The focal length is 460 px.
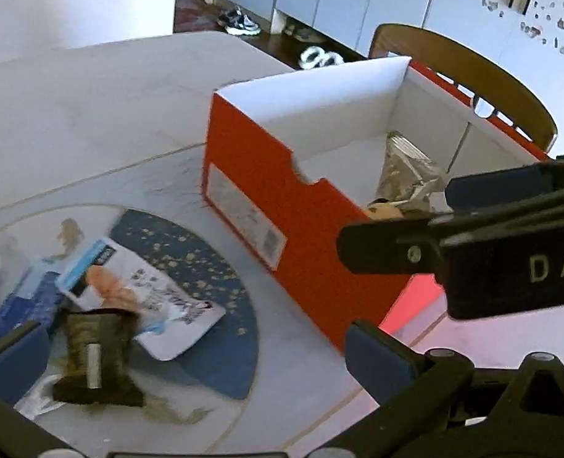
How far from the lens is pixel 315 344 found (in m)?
0.337

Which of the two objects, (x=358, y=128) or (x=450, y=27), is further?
(x=450, y=27)

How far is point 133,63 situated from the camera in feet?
1.920

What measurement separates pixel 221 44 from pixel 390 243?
62.2cm

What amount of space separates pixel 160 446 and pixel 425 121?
0.445m

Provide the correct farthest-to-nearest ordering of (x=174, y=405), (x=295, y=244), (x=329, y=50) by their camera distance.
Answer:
(x=329, y=50) → (x=295, y=244) → (x=174, y=405)

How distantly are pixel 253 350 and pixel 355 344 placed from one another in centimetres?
19.7

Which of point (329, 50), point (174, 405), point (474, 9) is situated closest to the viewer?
point (174, 405)

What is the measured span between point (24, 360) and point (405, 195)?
381mm

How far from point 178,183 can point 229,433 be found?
0.799 ft

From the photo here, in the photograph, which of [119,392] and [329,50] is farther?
[329,50]

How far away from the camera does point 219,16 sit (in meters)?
2.690

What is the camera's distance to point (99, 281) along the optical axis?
31.3 cm

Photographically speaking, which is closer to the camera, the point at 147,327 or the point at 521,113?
the point at 147,327

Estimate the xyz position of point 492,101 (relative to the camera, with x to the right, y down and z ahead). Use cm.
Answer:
(44.7, -25.4, 86.6)

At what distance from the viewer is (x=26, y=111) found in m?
0.460

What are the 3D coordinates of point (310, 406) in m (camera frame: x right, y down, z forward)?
(0.022, 0.120, 0.299)

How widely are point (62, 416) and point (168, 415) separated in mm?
68

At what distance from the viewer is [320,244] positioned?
1.034 feet

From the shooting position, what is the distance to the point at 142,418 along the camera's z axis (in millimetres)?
264

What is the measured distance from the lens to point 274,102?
15.81 inches

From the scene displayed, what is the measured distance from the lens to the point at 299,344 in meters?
0.334

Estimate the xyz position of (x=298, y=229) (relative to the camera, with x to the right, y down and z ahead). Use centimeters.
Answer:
(1.2, 0.1, 32.9)
